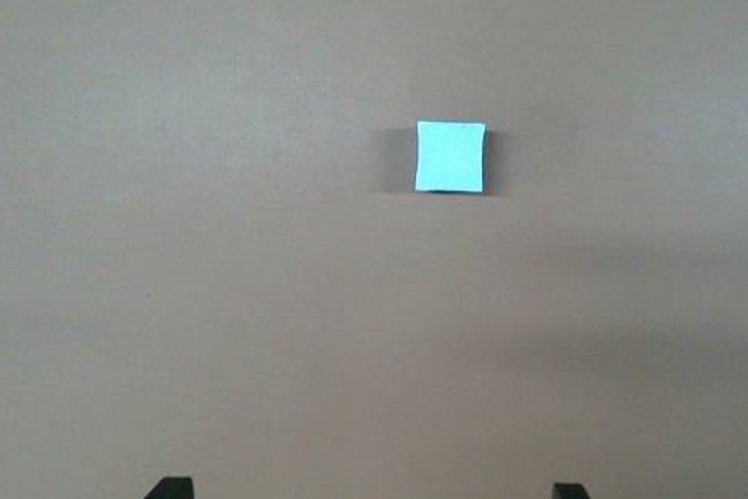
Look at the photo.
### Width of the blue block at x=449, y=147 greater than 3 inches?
No.

